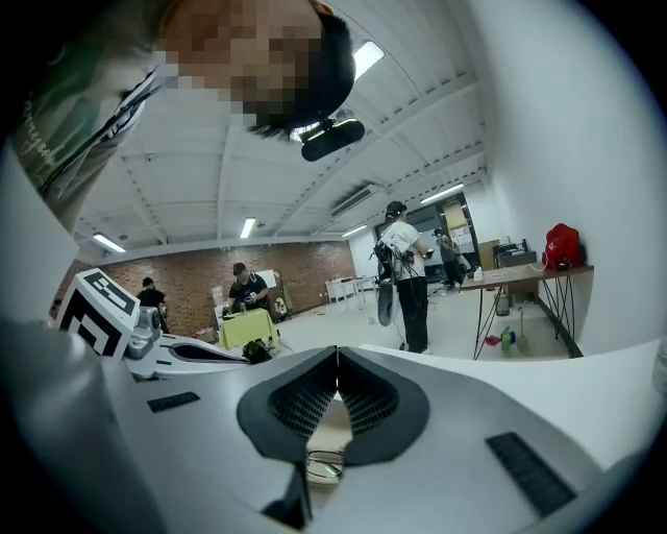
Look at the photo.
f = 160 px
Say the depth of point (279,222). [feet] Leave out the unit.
14.2
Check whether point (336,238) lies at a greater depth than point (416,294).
yes
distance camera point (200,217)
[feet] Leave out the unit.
9.1
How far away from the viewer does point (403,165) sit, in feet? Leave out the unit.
9.1
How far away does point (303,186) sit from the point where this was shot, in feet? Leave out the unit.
9.7
